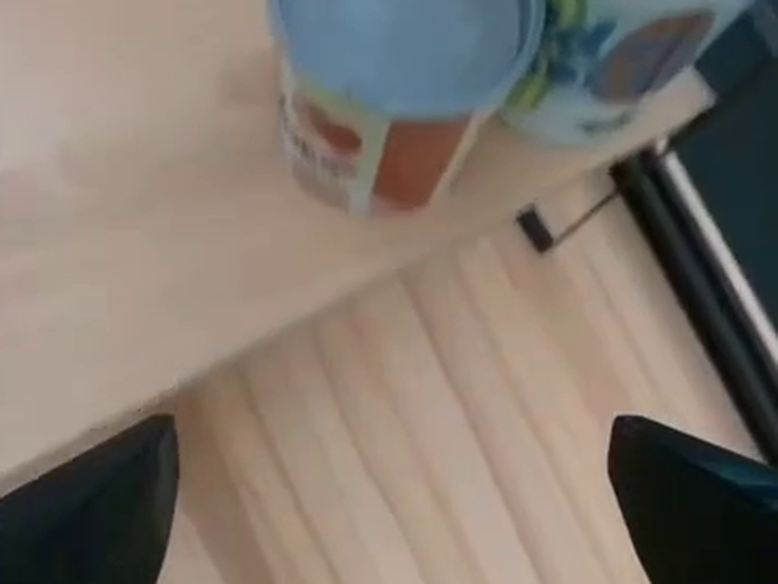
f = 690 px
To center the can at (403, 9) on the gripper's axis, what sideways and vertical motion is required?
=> Right 5mm, up 68mm
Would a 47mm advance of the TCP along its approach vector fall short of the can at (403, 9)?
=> Yes
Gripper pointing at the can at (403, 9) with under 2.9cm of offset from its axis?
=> No
